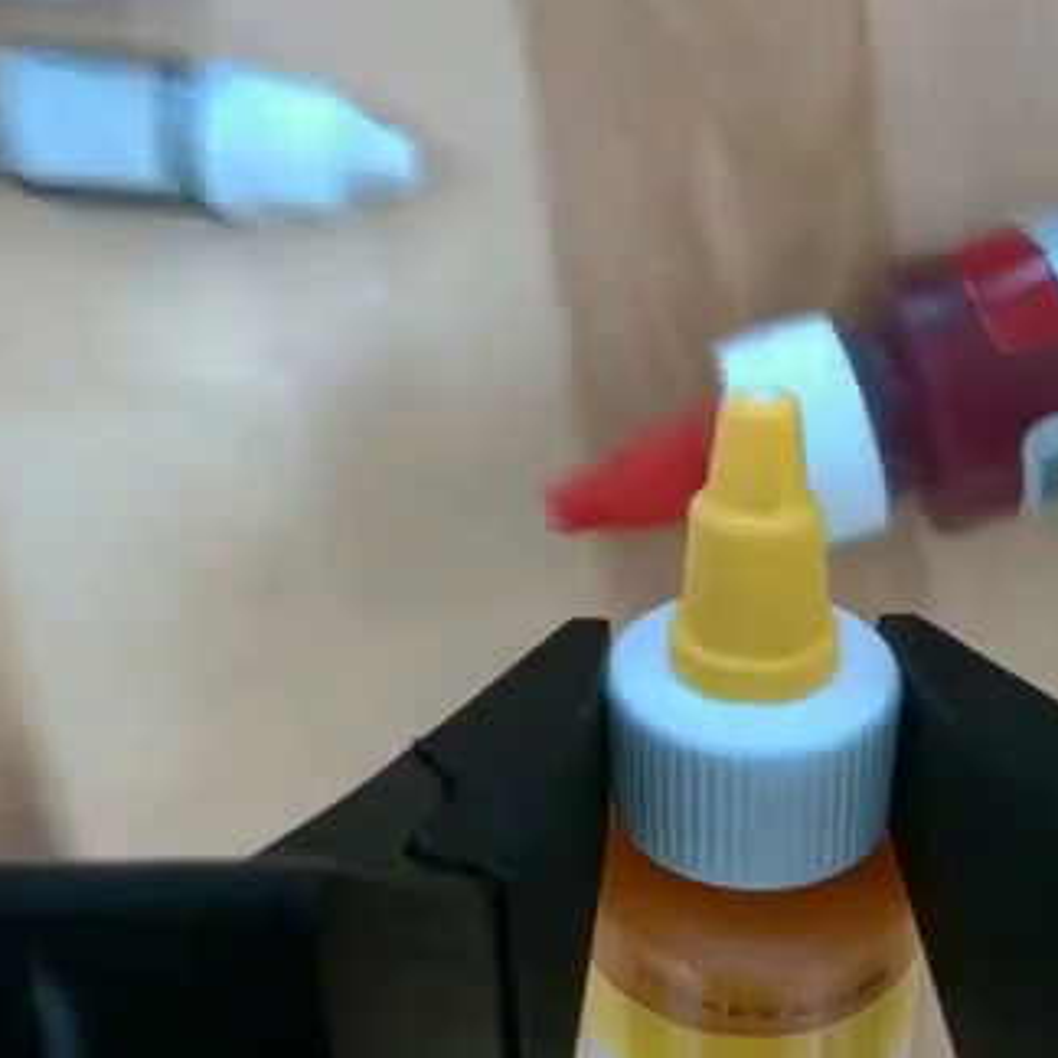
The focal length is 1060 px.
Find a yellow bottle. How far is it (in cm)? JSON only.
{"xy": [755, 945], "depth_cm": 9.0}
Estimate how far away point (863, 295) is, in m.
0.145
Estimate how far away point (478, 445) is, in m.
0.149
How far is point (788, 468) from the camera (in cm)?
8.7
